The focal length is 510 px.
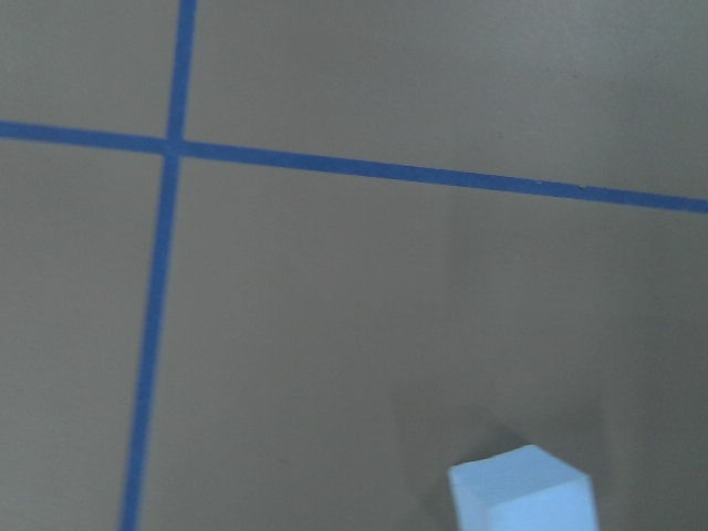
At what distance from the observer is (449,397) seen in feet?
1.100

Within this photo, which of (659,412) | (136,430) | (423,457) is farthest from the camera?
(659,412)

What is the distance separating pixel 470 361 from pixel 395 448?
75 millimetres

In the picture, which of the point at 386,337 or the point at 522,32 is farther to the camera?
the point at 522,32

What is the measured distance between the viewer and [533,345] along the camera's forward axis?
346 mm

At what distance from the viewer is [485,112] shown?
0.352m

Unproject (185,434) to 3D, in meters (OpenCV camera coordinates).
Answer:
(-0.102, 0.101, 0.311)

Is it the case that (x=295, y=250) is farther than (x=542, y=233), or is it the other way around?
(x=542, y=233)

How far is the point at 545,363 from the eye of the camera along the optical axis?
34.6cm

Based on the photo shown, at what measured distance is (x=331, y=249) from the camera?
13.02 inches

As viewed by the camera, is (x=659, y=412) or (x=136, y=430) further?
(x=659, y=412)

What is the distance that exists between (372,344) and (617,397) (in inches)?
6.88

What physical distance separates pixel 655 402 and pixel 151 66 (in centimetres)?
40.3

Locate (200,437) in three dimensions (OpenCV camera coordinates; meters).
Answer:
(-0.093, 0.103, 0.312)

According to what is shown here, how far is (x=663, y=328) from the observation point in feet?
1.179

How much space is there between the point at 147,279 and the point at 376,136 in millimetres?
171

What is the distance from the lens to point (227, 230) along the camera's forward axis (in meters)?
0.322

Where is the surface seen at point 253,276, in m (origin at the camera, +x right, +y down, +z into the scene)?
(-0.063, 0.005, 0.323)

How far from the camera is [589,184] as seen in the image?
14.11 inches

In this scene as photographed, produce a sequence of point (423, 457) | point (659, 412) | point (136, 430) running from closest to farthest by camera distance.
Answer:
1. point (136, 430)
2. point (423, 457)
3. point (659, 412)

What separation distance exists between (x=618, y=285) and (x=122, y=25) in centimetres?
37.1

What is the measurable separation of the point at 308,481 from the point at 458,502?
95 mm

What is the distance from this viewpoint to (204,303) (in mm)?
317
